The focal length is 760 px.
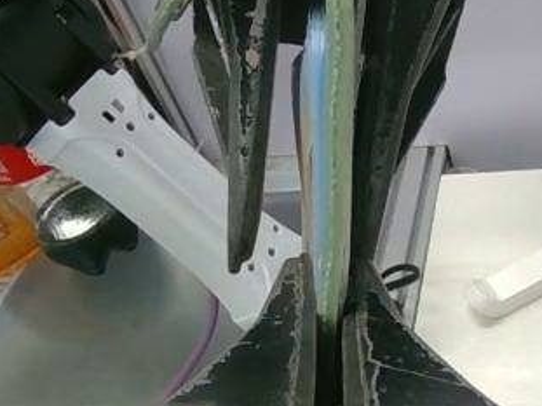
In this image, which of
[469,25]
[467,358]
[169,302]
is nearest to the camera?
[467,358]

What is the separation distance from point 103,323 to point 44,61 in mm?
394

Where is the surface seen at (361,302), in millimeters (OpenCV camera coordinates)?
(14, 15, 116)

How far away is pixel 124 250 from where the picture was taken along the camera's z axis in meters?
0.837

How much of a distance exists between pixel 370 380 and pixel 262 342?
0.019 m

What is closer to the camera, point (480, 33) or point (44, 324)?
point (480, 33)

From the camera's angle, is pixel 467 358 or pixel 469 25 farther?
pixel 469 25

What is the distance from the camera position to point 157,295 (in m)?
0.778

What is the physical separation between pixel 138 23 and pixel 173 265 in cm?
25.6

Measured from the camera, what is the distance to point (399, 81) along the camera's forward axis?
0.506 feet

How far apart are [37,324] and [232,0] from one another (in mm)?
713

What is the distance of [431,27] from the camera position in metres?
0.155

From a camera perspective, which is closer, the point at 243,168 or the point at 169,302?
the point at 243,168

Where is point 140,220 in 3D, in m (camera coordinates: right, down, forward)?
(-0.081, 0.011, 0.484)

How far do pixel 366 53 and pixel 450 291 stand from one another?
526 millimetres

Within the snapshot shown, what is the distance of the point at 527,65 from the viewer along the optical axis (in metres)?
0.699

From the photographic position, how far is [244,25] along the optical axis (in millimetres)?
155

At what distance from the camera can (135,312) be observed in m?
0.770

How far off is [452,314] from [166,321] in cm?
27.9

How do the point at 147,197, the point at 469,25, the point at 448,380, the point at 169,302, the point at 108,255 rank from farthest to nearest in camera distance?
the point at 108,255
the point at 169,302
the point at 469,25
the point at 147,197
the point at 448,380

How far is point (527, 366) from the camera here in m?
0.577

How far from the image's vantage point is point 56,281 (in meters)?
0.847

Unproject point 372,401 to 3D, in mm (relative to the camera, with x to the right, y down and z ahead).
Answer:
(11, 21, 79)
